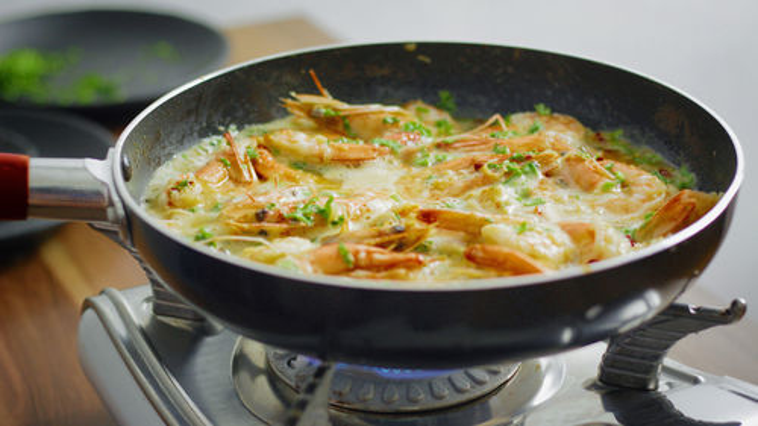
1. Bigger in real life: the pan rim or the gas burner at pixel [393, 390]?
the pan rim
2. longest dimension the burner ring
In cm, please.
10.2 centimetres
3. What depth does the camera see the gas burner at pixel [393, 390] at? In cm, please.
57.1 centimetres
4. Which sits further from the lens, the pan rim or the shrimp at pixel [349, 115]?
the shrimp
5. Compute the norm of the vector from the burner ring at pixel [393, 382] to the gas burner at pixel [393, 390]. In cm, please.
0.4 centimetres
